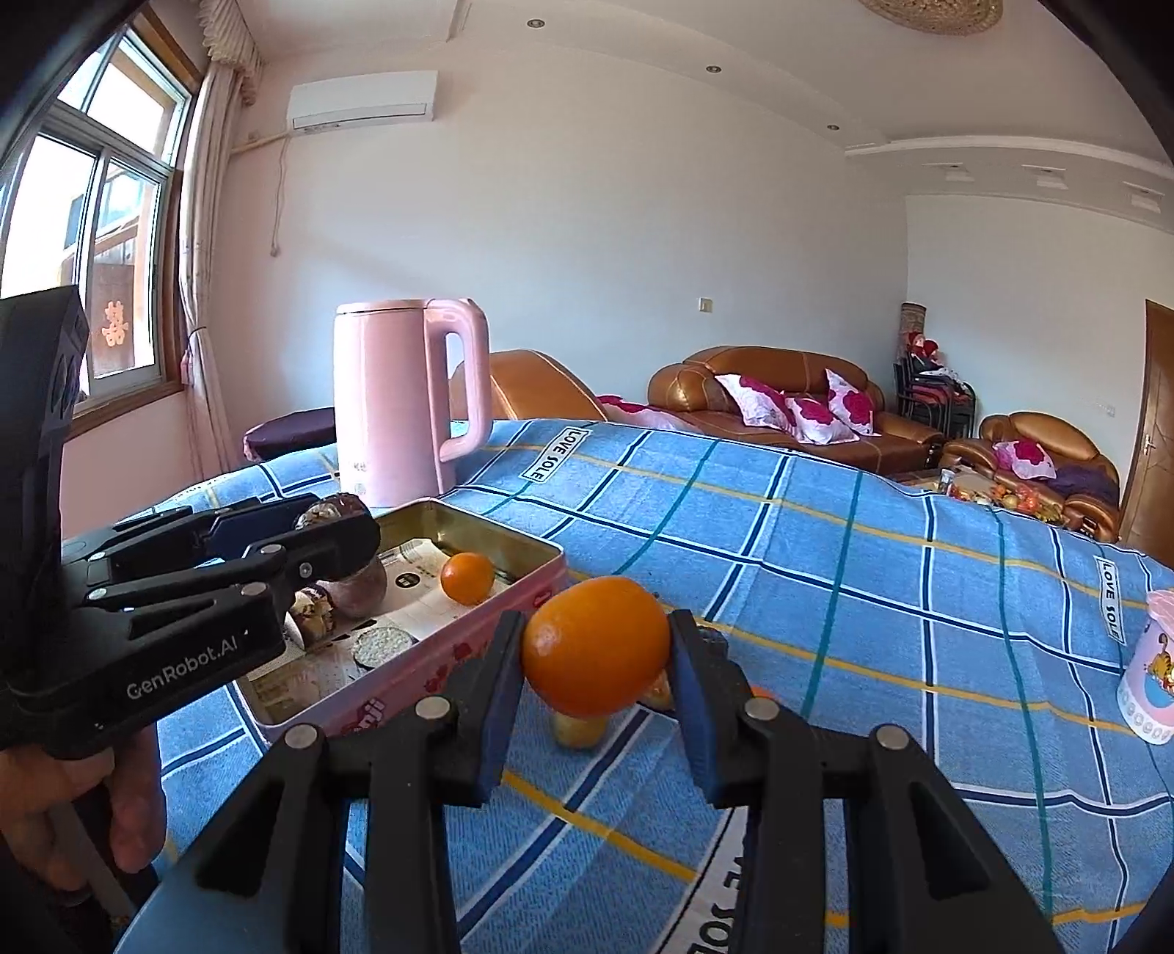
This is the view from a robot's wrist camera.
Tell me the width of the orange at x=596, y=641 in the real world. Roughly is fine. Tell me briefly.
Edge to edge, the orange at x=596, y=641 spans 0.04 m.
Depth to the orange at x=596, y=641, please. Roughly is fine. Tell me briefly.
Relative to the camera, the orange at x=596, y=641 sits at a depth of 0.10 m.
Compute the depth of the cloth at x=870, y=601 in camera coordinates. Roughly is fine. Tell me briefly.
The estimated depth of the cloth at x=870, y=601 from the camera is 0.28 m.
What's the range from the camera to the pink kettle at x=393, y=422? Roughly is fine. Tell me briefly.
In camera coordinates, the pink kettle at x=393, y=422 has a depth of 0.42 m.
